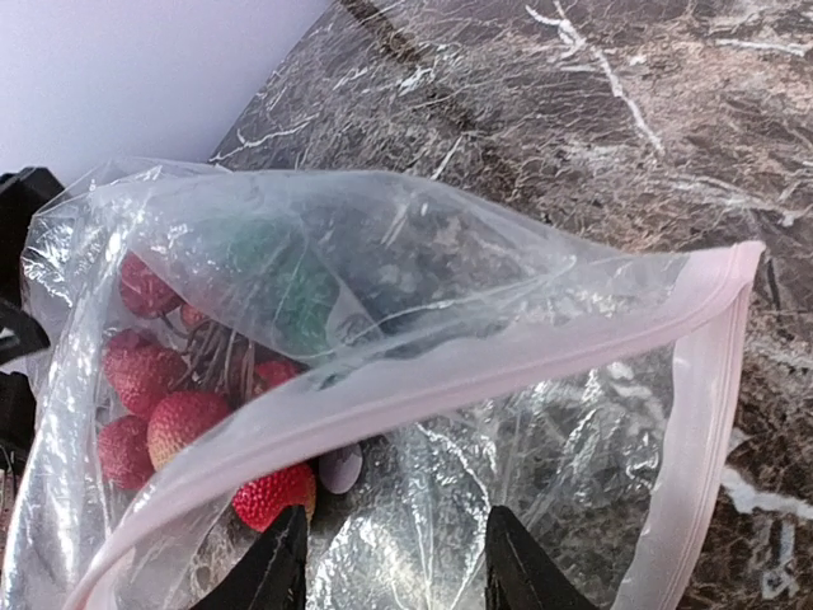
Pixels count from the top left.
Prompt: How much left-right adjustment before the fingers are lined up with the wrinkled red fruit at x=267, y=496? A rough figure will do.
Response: 5cm left, more or less.

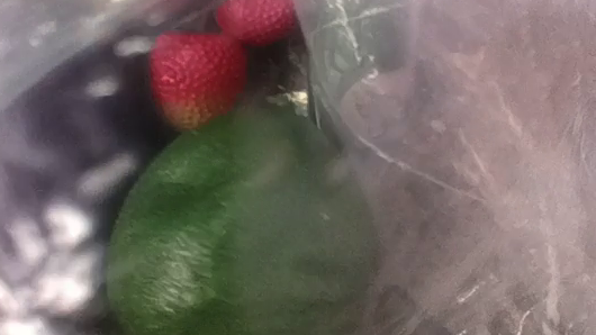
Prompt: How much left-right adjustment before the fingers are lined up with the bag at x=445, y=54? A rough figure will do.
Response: 8cm right, more or less.

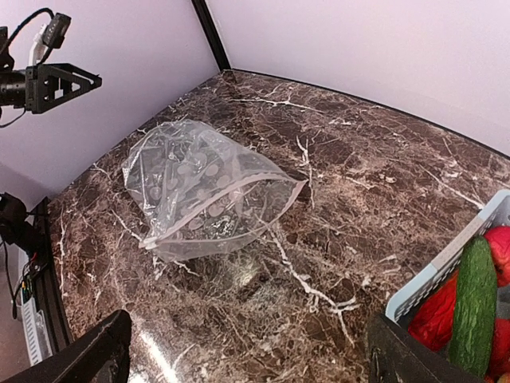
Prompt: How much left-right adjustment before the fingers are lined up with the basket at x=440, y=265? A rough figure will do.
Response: 17cm right, more or less.

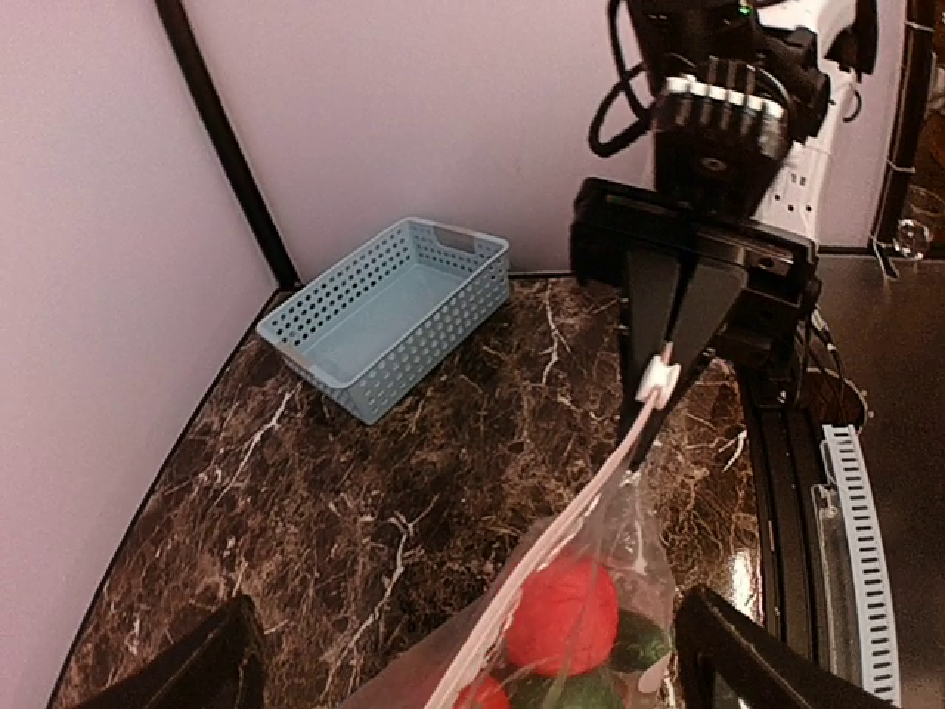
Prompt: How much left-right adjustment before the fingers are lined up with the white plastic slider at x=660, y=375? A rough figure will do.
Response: 6cm right, more or less.

